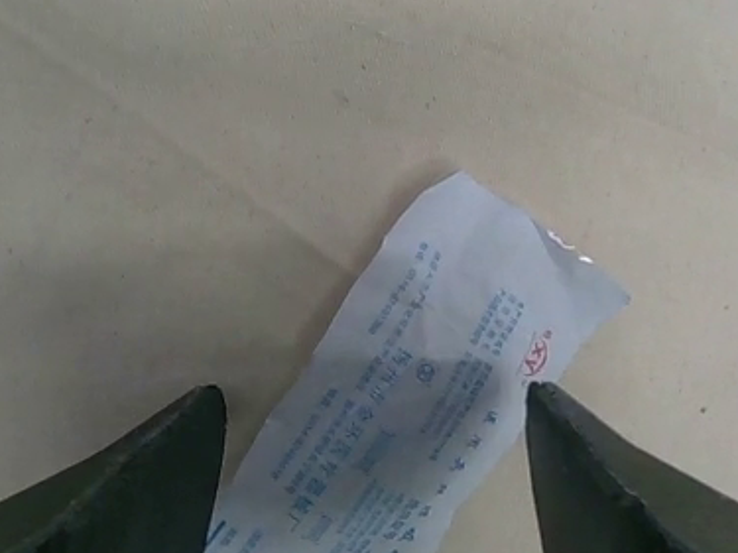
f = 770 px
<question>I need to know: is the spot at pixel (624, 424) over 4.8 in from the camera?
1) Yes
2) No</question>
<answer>1</answer>
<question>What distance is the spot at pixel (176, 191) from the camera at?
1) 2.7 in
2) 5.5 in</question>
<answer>2</answer>
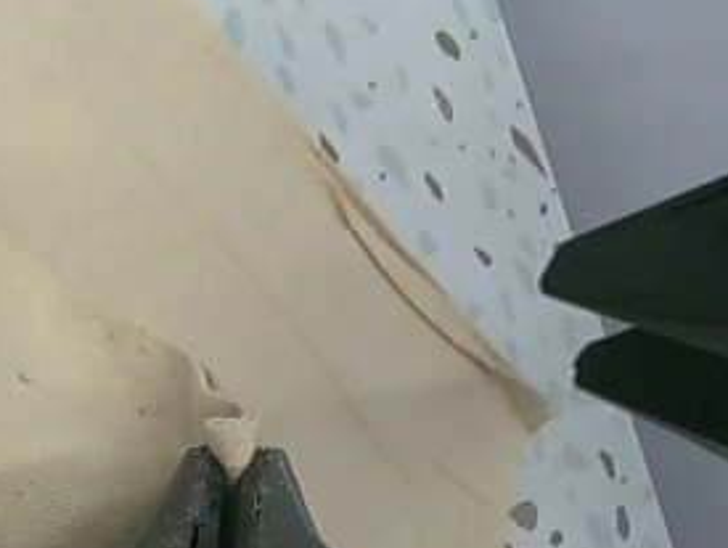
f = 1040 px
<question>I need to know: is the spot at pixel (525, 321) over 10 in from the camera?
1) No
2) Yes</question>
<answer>2</answer>
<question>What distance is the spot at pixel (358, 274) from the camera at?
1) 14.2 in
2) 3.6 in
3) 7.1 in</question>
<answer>1</answer>
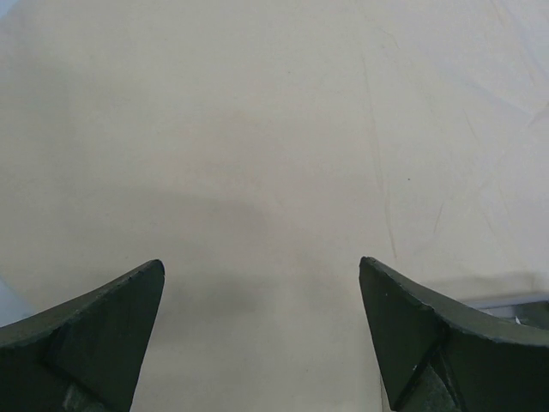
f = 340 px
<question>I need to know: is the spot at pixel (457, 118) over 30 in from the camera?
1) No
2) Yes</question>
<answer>1</answer>
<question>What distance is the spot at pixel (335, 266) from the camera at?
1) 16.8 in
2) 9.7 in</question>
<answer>2</answer>
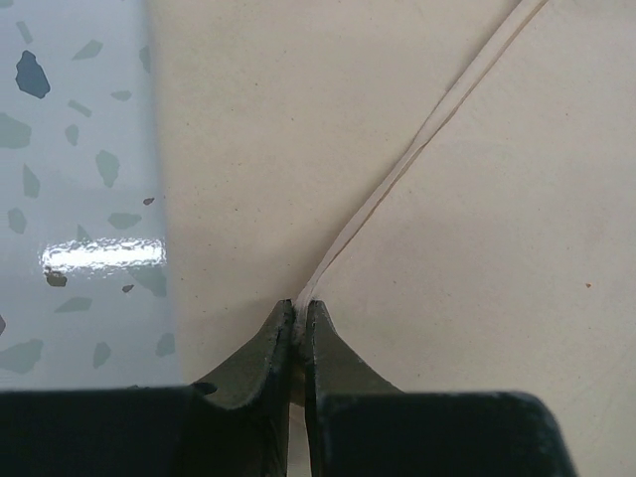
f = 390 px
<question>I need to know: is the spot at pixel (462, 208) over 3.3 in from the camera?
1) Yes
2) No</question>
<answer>1</answer>
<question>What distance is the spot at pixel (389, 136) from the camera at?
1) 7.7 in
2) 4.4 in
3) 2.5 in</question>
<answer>1</answer>
